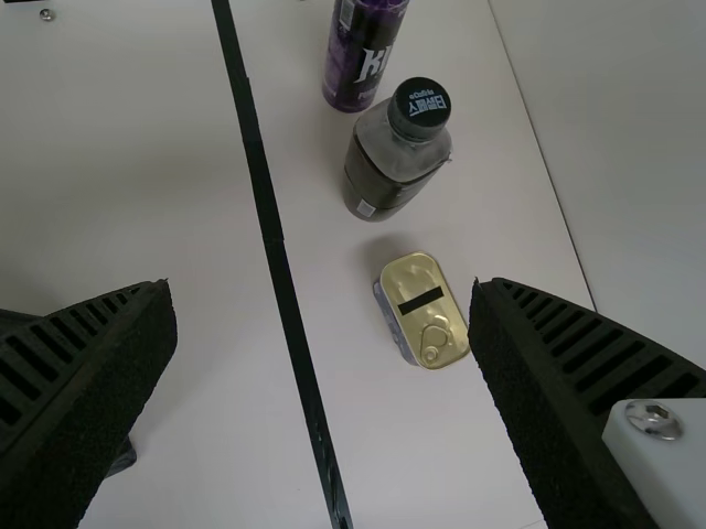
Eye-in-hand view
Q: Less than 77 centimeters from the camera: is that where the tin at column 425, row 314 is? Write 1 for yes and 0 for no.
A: 1
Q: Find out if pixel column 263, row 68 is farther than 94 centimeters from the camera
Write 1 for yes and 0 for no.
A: 0
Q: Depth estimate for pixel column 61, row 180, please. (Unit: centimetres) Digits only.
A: 39.5
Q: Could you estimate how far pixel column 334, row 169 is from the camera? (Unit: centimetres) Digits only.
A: 44.1
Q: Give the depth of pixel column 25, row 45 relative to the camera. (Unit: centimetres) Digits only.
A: 41.7
